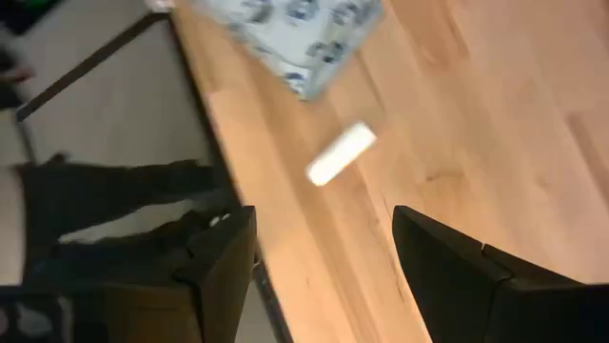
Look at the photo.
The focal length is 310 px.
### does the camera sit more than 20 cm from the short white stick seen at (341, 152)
yes

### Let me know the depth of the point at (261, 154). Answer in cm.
35.9 cm

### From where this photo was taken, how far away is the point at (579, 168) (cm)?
25.9 cm

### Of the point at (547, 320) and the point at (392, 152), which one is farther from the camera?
the point at (392, 152)

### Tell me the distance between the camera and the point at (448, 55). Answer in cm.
28.8 cm

